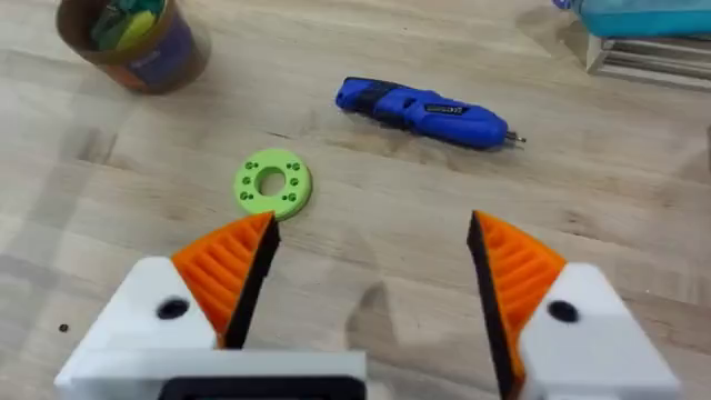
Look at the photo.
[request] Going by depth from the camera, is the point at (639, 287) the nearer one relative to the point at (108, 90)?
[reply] yep
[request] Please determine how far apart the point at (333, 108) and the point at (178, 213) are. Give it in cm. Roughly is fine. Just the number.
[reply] 23
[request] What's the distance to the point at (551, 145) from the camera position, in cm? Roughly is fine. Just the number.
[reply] 49
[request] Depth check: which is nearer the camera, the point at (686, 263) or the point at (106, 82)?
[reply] point at (686, 263)
